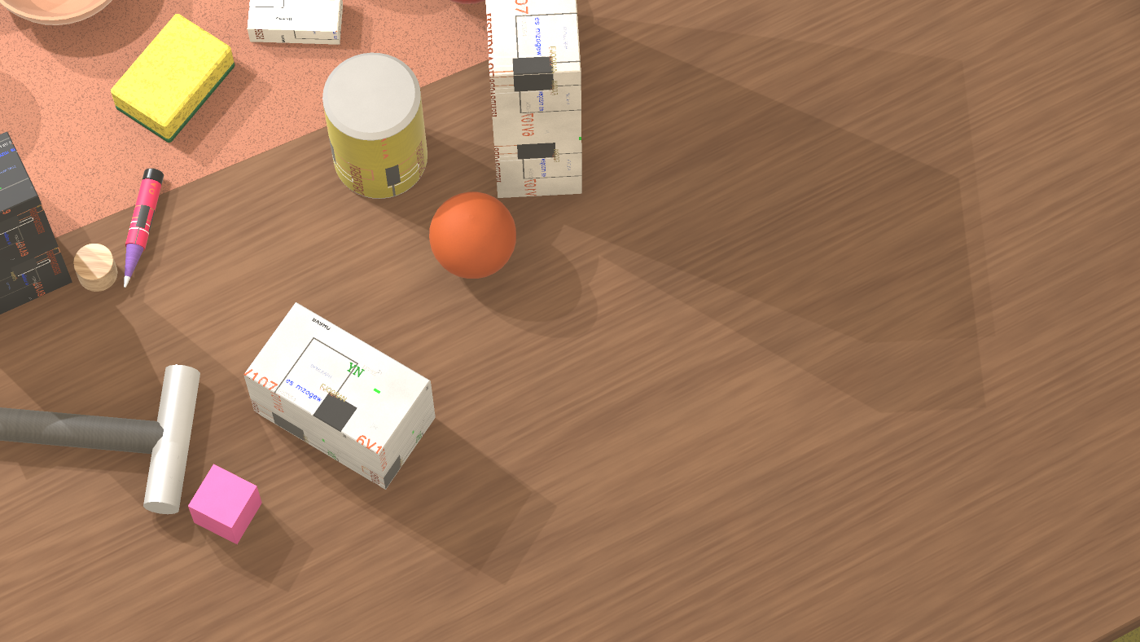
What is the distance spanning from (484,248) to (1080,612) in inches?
20.47

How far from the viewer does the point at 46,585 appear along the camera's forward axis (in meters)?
2.215

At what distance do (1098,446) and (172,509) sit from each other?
69.6 cm

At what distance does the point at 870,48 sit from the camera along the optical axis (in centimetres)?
238.7

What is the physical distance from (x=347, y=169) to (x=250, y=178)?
0.090 meters

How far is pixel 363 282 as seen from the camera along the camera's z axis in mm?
2310

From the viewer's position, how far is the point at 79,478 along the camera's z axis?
224.8 cm

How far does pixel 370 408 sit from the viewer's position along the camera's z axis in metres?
2.187

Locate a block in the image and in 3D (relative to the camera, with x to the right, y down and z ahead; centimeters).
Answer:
[225,503], at (-25.4, 13.5, 220.0)

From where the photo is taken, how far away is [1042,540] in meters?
2.223

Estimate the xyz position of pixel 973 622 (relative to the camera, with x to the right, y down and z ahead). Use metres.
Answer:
(0.297, 0.222, 2.198)

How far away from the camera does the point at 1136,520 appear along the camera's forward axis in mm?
2229

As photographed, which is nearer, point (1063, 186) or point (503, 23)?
point (503, 23)

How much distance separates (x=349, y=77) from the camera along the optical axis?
2.256 meters

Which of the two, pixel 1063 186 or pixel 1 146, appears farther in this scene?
pixel 1063 186

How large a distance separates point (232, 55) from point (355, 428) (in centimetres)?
36.1

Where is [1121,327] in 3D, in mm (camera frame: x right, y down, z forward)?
(423, 5, 2290)
